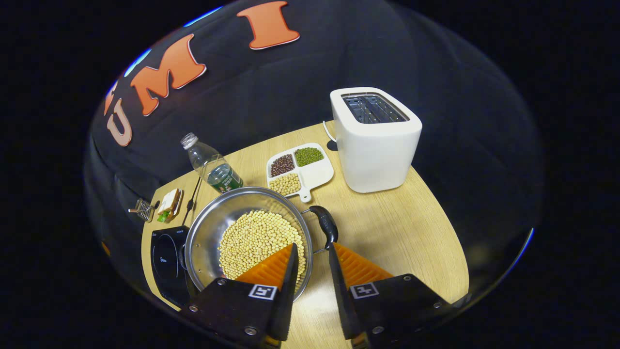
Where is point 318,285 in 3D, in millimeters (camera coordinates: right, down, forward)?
(20, 174, 213)

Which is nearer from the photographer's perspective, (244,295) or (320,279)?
(244,295)

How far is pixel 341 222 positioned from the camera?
0.270m

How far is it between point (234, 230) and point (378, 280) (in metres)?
0.293

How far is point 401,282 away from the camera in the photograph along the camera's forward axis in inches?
2.48

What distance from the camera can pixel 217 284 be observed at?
65mm

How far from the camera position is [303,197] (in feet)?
1.013

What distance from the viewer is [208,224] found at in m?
0.279

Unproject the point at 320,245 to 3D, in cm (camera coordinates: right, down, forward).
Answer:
(2.5, 10.6, 25.6)

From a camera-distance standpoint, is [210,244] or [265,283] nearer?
[265,283]

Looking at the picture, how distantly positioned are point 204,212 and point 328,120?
497 millimetres

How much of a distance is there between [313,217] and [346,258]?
183 millimetres

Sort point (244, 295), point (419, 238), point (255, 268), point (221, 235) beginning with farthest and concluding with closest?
point (221, 235)
point (419, 238)
point (255, 268)
point (244, 295)

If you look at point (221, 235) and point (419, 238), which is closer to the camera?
point (419, 238)

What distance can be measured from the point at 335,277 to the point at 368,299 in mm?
39

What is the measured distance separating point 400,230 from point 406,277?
19.6 centimetres

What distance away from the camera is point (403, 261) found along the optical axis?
0.198 meters

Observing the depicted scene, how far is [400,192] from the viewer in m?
0.284

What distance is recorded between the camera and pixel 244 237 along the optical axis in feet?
0.911

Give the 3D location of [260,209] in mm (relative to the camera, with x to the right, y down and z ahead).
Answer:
(-89, 43, 303)

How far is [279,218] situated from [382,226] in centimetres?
18.4

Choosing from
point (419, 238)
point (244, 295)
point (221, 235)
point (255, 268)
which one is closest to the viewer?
point (244, 295)

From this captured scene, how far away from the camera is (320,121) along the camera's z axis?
517 millimetres
